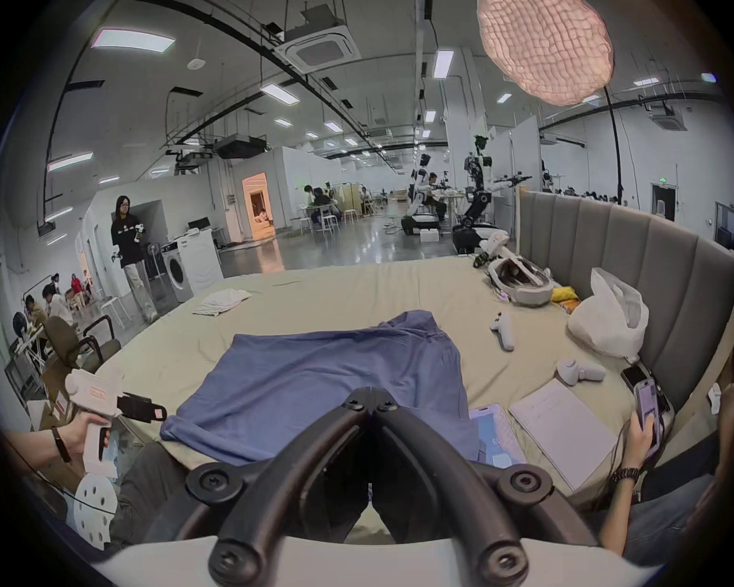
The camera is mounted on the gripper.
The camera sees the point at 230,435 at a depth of 0.339 m.
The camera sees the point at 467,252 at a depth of 2.563 m.
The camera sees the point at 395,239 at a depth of 4.073 m.
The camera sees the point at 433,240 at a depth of 3.525 m.
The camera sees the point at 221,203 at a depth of 6.301 m.
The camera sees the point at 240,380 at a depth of 0.487 m.
